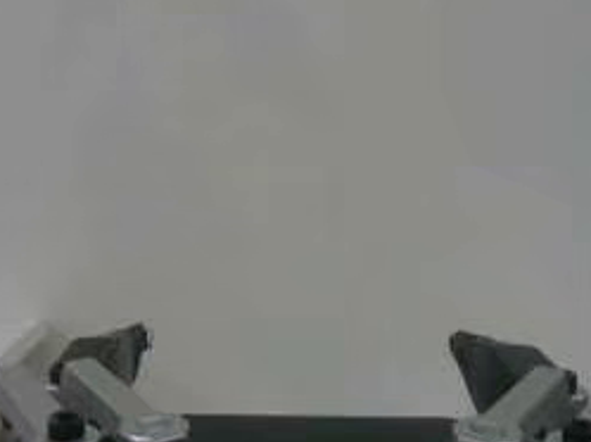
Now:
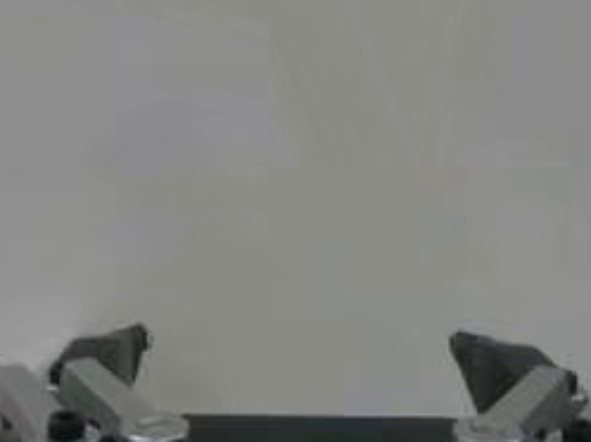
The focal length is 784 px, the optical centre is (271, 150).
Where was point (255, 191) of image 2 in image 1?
[218, 189]
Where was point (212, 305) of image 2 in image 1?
[171, 300]
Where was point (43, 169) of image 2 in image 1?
[6, 159]
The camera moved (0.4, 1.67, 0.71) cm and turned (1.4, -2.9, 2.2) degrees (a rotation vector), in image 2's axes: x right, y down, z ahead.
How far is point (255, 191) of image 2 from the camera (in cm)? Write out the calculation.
In image 1: (218, 189)
Lens distortion: small
Without the rotation = (218, 189) rotated by (-1.4, 2.9, -2.2) degrees = (260, 209)
Disparity in y = 209 − 191 = 18 px
Pixels from centre = 209 − 150 = 59 px
Depth = (focal length × move down − pixels from centre × move ahead) ÷ disparity = (784 × 1.67 − 59 × 0.71) ÷ 18 = (1309.28 − 41.89) ÷ 18 = 1267.39 ÷ 18 = 70.4 cm
